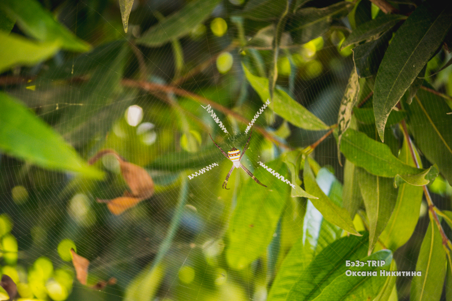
Q: What's the straight distance from the point at (275,133) over to the sunlit leaf at (403,209)?
[a] 0.420 meters
[b] 0.880 meters
[c] 0.095 meters
[d] 0.200 meters
A: c
Q: Give me the depth of the sunlit leaf at (403,209).
[a] 0.111 meters
[b] 0.190 meters
A: b
Q: Taking 0.09 meters as the threshold, is the withered leaf at (132,181) beyond it from the camera?
[a] No
[b] Yes
A: b
Q: Find the depth of the brown branch at (199,100).
[a] 0.066 meters
[b] 0.397 meters
[c] 0.218 meters
[d] 0.120 meters
A: c
